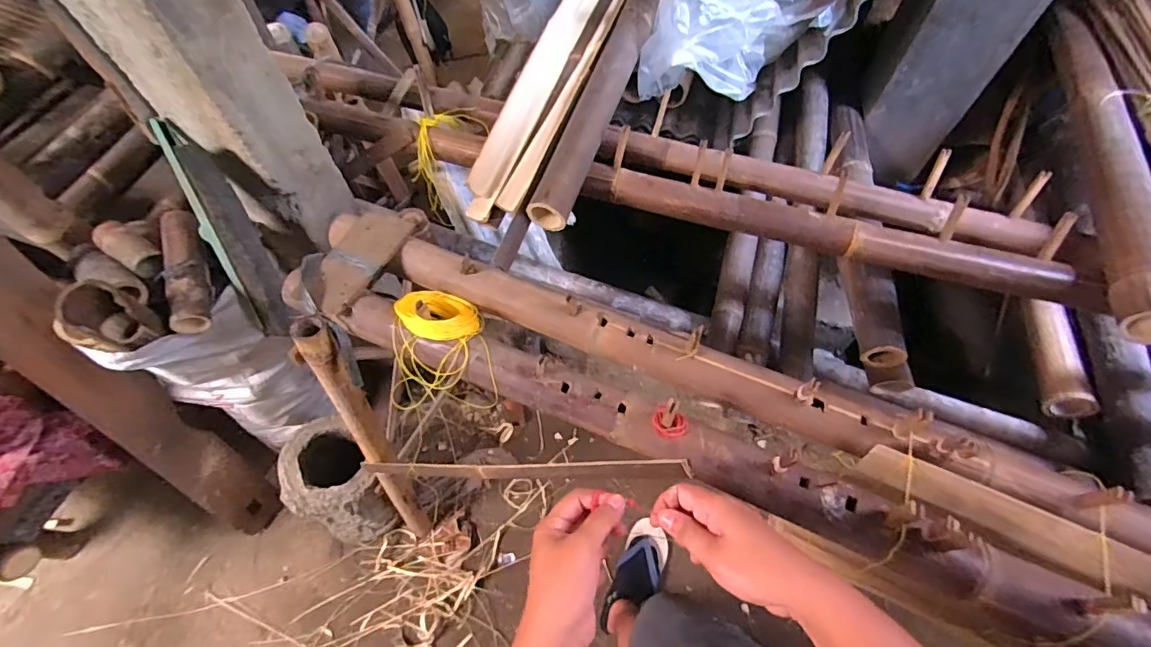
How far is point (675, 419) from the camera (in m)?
0.628
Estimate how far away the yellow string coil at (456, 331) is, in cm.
71.7
